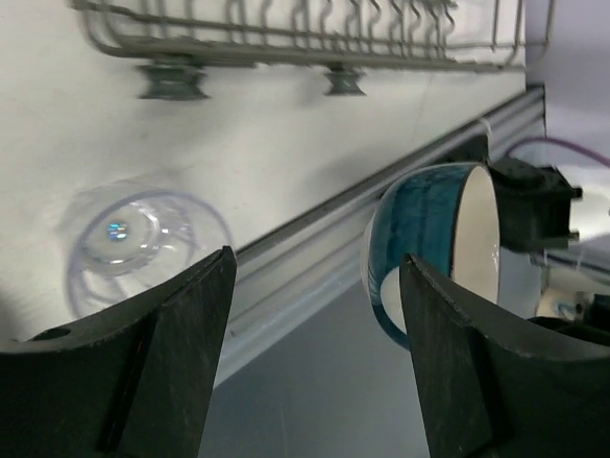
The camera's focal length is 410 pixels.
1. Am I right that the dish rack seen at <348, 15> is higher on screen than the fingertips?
Yes.
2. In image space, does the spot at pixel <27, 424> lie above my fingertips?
No.
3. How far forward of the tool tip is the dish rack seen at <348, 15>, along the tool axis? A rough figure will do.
Roughly 11 in.
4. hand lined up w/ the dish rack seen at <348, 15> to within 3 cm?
No.
